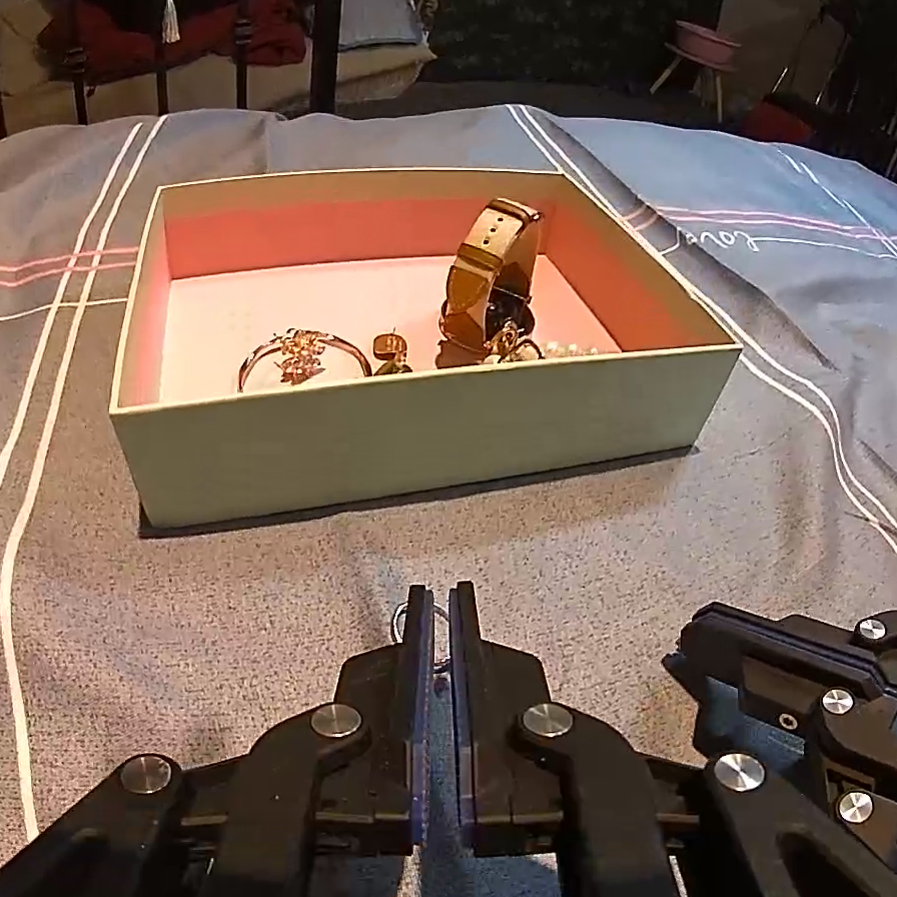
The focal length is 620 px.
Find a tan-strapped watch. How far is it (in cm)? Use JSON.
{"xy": [498, 254], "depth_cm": 21.6}
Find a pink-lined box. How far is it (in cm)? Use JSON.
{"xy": [347, 254], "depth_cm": 28.5}
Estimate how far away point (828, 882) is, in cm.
4.6
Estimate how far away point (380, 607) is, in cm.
16.0
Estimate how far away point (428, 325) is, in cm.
25.9
